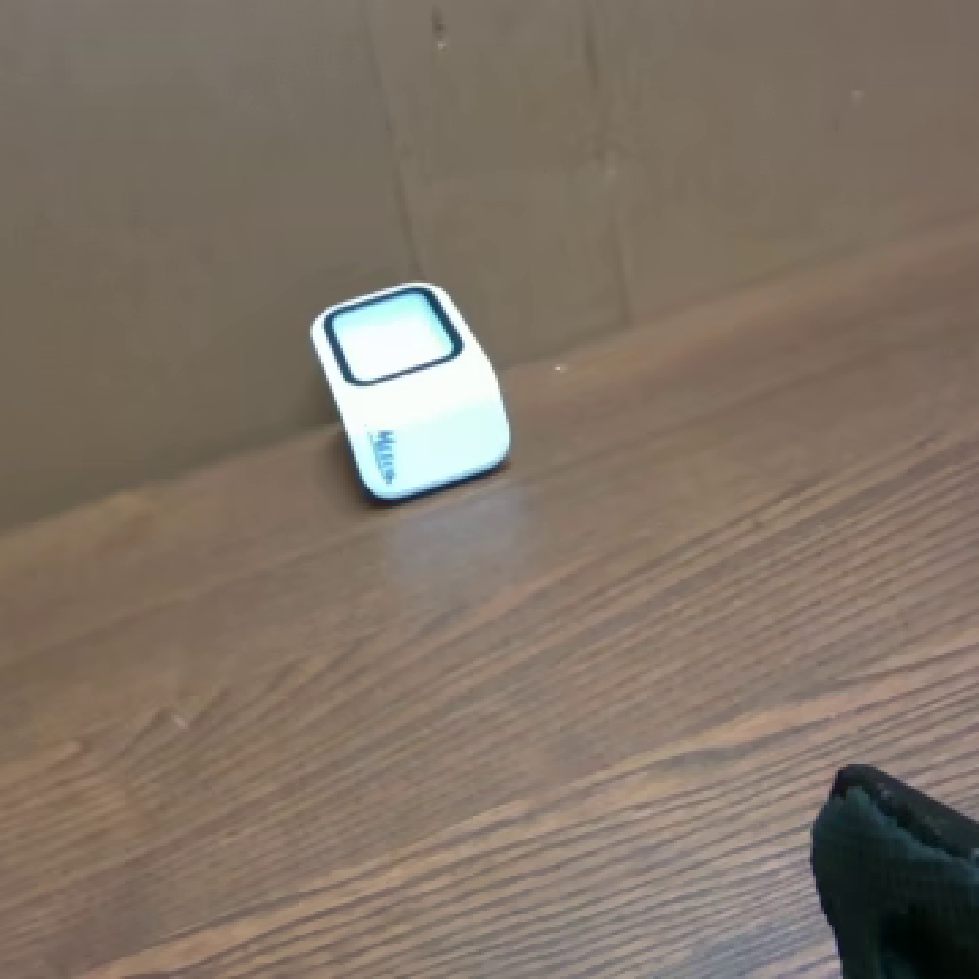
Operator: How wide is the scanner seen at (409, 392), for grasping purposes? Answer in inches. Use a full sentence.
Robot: From the image, the width of the scanner seen at (409, 392) is estimated at 3.5 inches.
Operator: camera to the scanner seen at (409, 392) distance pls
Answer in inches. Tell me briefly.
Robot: The depth of the scanner seen at (409, 392) is 19.1 inches.
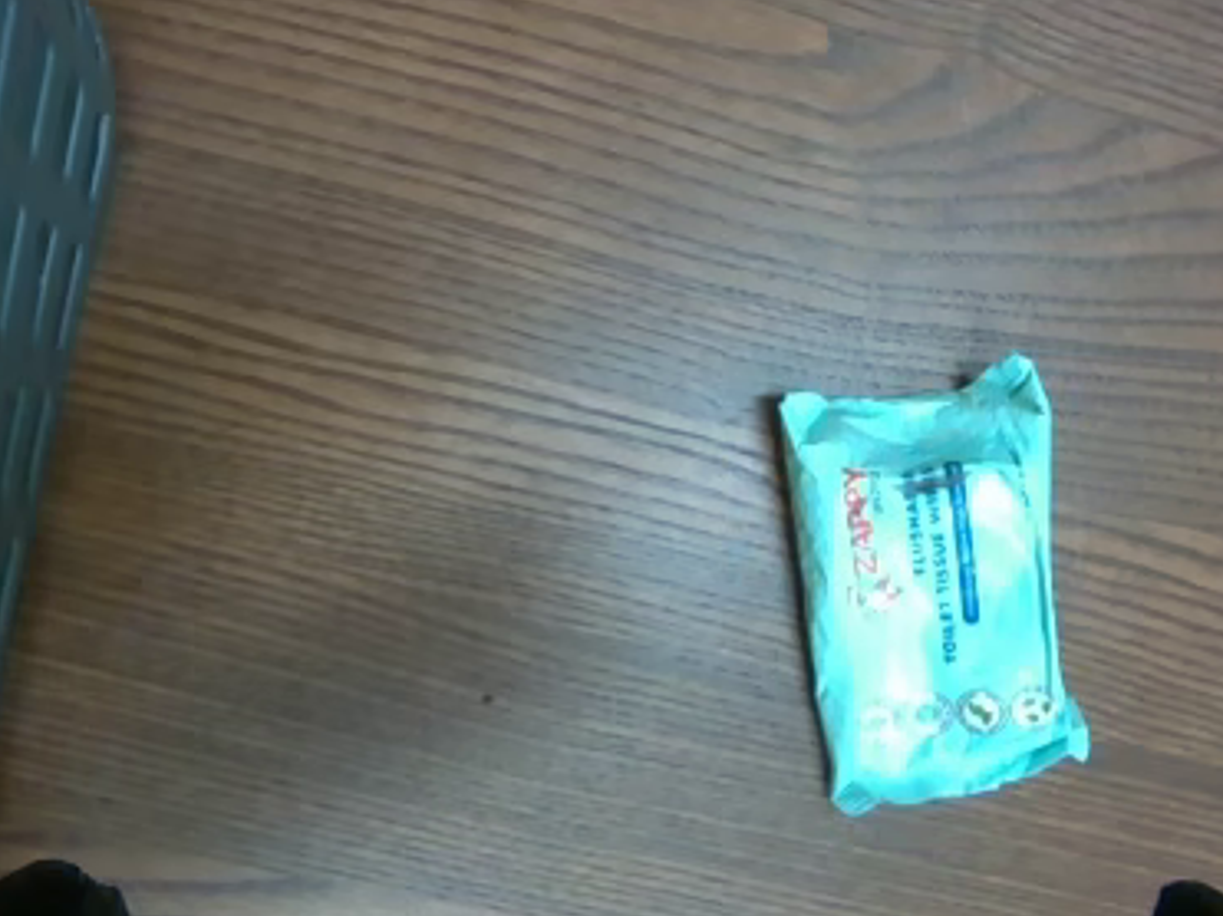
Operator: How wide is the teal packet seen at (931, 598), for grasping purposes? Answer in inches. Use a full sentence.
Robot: From the image, the width of the teal packet seen at (931, 598) is estimated at 2.9 inches.
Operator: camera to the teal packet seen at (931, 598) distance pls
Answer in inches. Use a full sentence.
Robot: The depth of the teal packet seen at (931, 598) is 12.2 inches.
